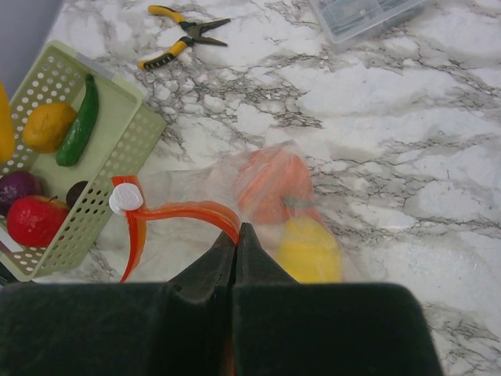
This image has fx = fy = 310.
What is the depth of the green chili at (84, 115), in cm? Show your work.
Physical size ≈ 14.4 cm
Edges: (65, 166), (96, 85)
Apparent size = √((96 − 65)² + (166 − 85)²) = 87 px
Distance = focal length × physical size ÷ apparent size = 310 × 14.4 ÷ 87 = 51.3 cm
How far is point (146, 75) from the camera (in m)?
0.500
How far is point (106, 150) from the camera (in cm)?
49.4
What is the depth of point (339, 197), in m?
0.390
